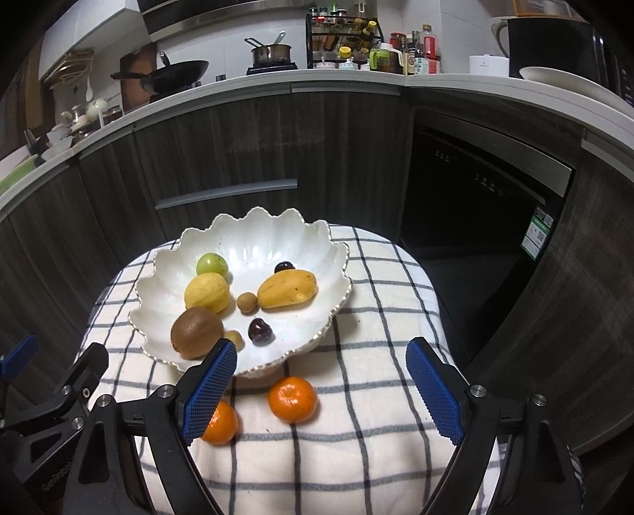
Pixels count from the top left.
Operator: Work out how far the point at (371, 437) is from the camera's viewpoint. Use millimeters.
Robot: roughly 190 millimeters
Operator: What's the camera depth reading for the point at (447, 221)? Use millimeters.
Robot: roughly 601 millimeters
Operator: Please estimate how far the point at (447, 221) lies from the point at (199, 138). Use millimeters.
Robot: roughly 823 millimeters
